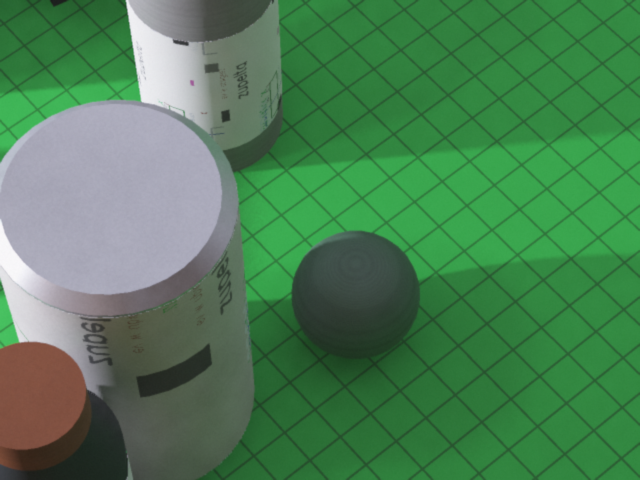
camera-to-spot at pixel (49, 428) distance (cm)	50.8
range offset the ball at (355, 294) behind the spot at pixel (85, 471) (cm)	8.7
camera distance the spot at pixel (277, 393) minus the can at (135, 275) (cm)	11.8
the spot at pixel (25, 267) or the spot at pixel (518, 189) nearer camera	spot at pixel (25, 267)
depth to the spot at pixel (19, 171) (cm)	53.7
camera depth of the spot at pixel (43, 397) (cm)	51.3
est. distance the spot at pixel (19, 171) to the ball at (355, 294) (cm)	12.3
